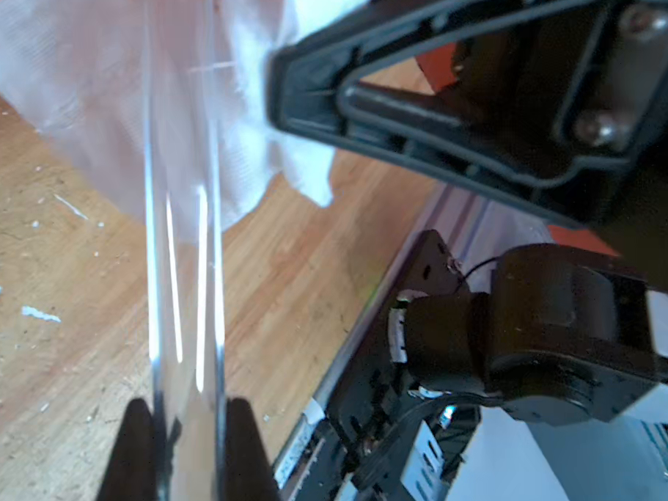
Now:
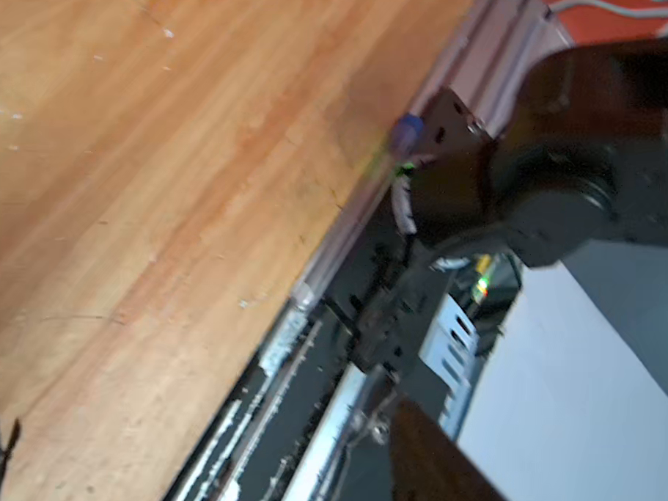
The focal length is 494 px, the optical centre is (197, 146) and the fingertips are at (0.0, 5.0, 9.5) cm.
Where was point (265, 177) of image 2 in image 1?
[290, 299]
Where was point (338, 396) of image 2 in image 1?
out of view
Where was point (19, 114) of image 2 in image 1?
[102, 222]
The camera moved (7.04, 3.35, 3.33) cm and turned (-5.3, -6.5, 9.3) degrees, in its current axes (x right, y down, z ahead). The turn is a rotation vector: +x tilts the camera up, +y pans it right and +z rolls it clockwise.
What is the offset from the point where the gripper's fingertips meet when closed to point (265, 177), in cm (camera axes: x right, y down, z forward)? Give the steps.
Match in image 1: (290, 299)
Lens distortion: small
With the camera's turn undone = (290, 299) rotated by (5.3, 6.5, -9.3) degrees = (367, 233)
Shift in x = 367 - 265 = 102 px
Pixels from centre = 367 - 197 = 170 px
Depth = (focal length * move right - pixels from centre * move ahead) / shift = (494 * 7.04 - 170 * 3.33) / 102 = (3477.76 - 566.1) / 102 = 2911.66 / 102 = 28.5 cm
Right of the camera = (x - centre x) * depth / focal length = (265 - 197) * 28.5 / 494 = 3.9 cm
Down from the camera = (y - centre y) * depth / focal length = (177 - 146) * 28.5 / 494 = 1.8 cm
From the fingertips = (right, down, depth) - fingertips = (3.9, 1.8, 28.5) - (0.0, 5.0, 9.5) = (3.9, -3.2, 19.0) cm
If I closed now, would that point be between the fingertips? no
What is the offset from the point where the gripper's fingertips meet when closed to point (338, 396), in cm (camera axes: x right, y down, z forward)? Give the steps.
Match in image 1: out of view, so can't triangulate
Depth ~ 27.2 cm
Right of the camera ~ 7.7 cm
Down from the camera ~ 12.9 cm
From the fingertips = (right, down, depth) - fingertips = (7.7, 12.9, 27.2) - (0.0, 5.0, 9.5) = (7.7, 7.9, 17.7) cm
If I closed now, would that point be between the fingertips? no
